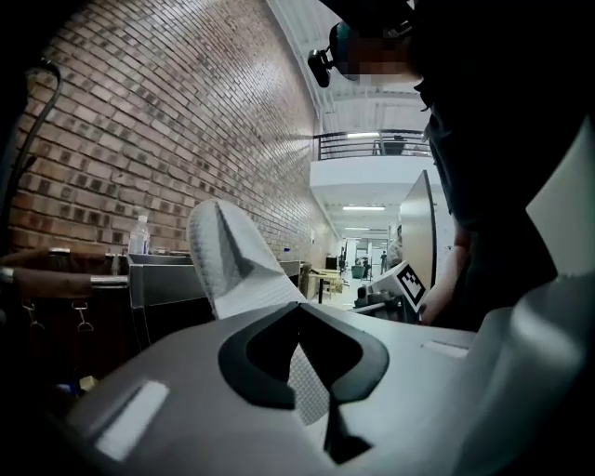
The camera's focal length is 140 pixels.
(1) How far from the camera would you say the spot at pixel (365, 202) is? (Unit: cm) Number only.
Solution: 346.8
(2) Which one is more distant from the lens: the spot at pixel (183, 184) or the spot at pixel (340, 176)?
Solution: spot at pixel (340, 176)
(3) Tell me how far into the scene the spot at pixel (247, 208) sits, measured from the camera. (Unit: cm) Number only.
Solution: 111.8
